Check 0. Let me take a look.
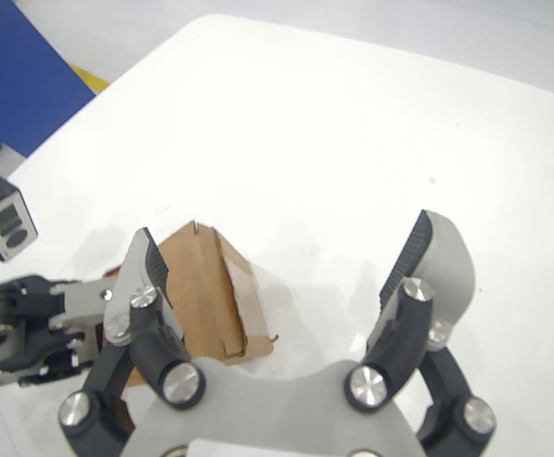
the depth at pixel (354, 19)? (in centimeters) About 152.6 centimeters.
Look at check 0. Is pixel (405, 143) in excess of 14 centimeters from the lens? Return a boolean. True
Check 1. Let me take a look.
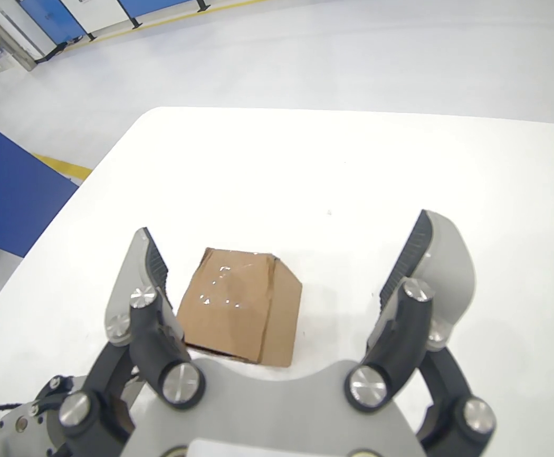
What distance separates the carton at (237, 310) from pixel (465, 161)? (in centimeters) About 30.4 centimeters.
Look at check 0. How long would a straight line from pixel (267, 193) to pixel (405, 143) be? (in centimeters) About 15.6 centimeters.
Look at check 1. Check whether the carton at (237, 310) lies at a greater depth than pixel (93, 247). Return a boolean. False
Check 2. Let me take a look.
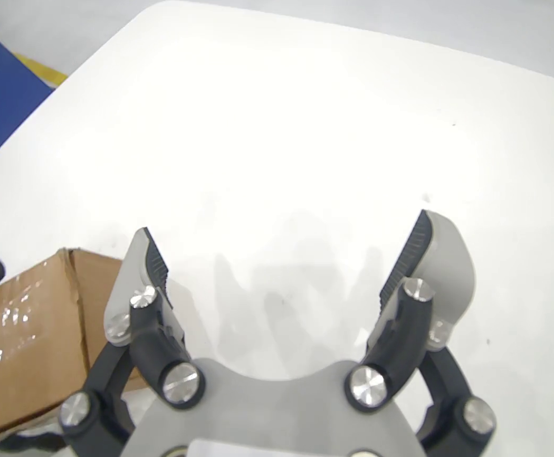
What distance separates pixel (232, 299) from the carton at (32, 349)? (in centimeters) About 12.0 centimeters.
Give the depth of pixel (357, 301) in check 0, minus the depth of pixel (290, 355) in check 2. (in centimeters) 3.3 centimeters.
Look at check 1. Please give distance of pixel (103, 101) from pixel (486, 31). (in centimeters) About 325.1 centimeters.
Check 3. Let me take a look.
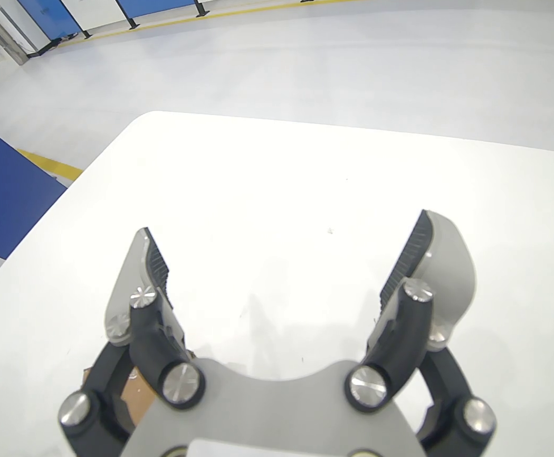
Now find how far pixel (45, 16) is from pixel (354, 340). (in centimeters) About 673.7 centimeters.
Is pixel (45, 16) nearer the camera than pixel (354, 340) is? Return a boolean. False
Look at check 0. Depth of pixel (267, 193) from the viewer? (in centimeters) About 27.0 centimeters.
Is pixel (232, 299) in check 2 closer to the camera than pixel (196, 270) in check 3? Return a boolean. True
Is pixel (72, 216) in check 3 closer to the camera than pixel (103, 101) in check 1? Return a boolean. True
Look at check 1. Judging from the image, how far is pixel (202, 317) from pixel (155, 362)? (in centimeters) About 13.3 centimeters.
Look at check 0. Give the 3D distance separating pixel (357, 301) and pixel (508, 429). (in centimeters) About 12.4 centimeters.
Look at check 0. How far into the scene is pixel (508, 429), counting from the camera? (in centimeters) About 16.3 centimeters.
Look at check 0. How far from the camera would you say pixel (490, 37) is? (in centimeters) About 124.7 centimeters.
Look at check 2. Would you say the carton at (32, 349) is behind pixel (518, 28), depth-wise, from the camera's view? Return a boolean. False
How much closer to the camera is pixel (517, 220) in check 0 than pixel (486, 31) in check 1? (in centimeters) 111.2 centimeters.
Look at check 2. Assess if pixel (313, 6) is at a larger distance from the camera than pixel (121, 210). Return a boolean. True
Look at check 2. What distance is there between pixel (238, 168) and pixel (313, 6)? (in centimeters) About 176.4 centimeters.
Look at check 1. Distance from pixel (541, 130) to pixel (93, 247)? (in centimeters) About 64.2 centimeters.
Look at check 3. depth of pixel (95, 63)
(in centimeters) About 310.6 centimeters.
